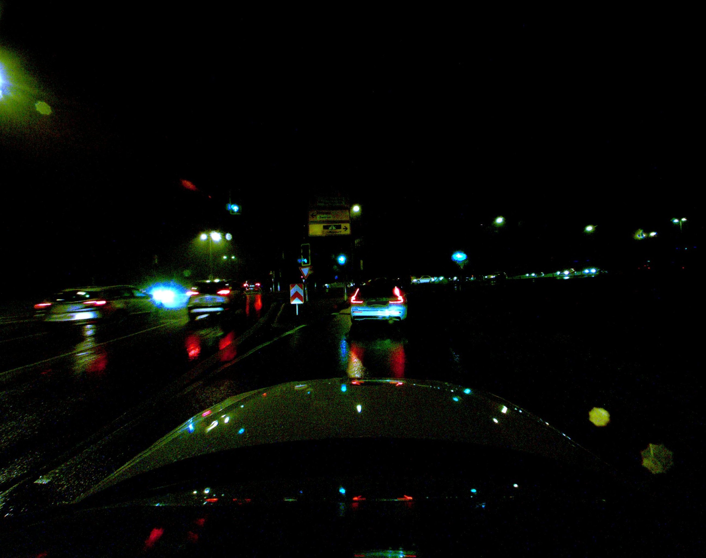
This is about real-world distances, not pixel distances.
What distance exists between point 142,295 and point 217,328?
12.4 ft

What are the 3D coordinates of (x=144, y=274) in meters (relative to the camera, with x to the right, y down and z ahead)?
(-8.26, -0.10, 10.23)

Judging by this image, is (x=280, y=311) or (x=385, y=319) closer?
(x=385, y=319)

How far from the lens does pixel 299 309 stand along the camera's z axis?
11988 mm

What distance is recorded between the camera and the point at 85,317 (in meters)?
7.76

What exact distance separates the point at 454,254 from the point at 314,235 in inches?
364

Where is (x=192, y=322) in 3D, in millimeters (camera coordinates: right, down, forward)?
(-6233, 1666, 9968)

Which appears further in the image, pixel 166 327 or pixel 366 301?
pixel 166 327

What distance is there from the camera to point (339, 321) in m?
9.20

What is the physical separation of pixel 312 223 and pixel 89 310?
10141 mm

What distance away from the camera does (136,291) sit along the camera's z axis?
1027 centimetres

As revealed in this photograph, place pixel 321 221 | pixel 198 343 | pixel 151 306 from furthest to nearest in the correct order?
pixel 321 221, pixel 151 306, pixel 198 343

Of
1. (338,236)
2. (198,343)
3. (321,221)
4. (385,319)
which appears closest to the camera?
(385,319)

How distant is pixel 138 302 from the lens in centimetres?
1004

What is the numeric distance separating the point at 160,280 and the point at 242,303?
10.8 feet

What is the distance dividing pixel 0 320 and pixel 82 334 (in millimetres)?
11171

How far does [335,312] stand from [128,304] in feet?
24.8

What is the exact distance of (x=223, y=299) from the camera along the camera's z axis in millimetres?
9875

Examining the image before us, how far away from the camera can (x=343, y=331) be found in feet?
25.3

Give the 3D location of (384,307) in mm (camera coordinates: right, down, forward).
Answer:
(776, 857, 7718)

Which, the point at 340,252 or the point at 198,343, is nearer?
the point at 198,343

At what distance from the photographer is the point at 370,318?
773 cm

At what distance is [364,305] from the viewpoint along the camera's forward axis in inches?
309
